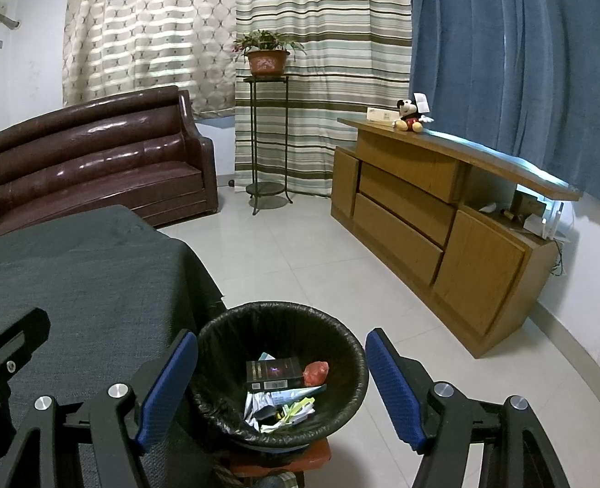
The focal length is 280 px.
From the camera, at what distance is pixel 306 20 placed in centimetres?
161.9

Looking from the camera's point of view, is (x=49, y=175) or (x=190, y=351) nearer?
(x=190, y=351)

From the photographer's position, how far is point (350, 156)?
1.517 metres

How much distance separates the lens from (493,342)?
0.883 metres

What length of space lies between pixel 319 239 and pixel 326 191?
2.247ft

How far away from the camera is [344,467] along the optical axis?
0.550 m

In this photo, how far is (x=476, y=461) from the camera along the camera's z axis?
1.659 ft

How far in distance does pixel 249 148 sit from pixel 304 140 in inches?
18.43

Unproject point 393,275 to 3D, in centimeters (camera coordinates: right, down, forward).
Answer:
(47.2, 15.2, 136.1)

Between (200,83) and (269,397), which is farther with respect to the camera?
(200,83)

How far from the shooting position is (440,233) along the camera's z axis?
1.008m

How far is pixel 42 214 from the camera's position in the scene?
1.190m

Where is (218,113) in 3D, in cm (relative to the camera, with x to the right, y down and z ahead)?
(-66.4, -109.9, 212.5)

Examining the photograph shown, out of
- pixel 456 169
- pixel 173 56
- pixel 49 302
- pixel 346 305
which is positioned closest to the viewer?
pixel 49 302

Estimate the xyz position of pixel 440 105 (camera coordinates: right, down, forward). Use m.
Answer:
(0.825, -0.815, 1.359)

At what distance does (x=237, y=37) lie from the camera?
5.997ft

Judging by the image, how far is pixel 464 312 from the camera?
36.45 inches

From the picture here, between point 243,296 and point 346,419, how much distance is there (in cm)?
97.5

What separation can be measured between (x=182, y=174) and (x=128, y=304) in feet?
5.330

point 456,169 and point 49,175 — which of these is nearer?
point 456,169

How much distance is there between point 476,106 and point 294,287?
133.9 centimetres

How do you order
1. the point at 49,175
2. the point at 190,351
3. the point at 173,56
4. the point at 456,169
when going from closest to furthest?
1. the point at 190,351
2. the point at 456,169
3. the point at 49,175
4. the point at 173,56

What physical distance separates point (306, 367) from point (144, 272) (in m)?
0.285
